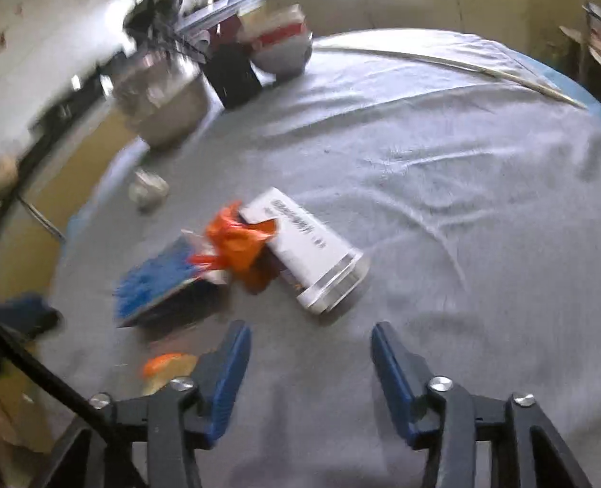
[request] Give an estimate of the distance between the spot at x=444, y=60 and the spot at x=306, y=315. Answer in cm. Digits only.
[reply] 39.1
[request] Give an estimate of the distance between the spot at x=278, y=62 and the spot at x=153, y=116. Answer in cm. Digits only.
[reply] 21.4
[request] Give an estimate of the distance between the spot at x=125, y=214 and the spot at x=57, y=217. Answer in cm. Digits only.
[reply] 30.8
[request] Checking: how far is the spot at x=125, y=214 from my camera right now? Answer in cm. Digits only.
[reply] 38.0
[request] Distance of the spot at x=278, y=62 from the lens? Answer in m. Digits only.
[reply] 0.404
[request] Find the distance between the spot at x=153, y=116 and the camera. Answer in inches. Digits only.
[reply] 15.4
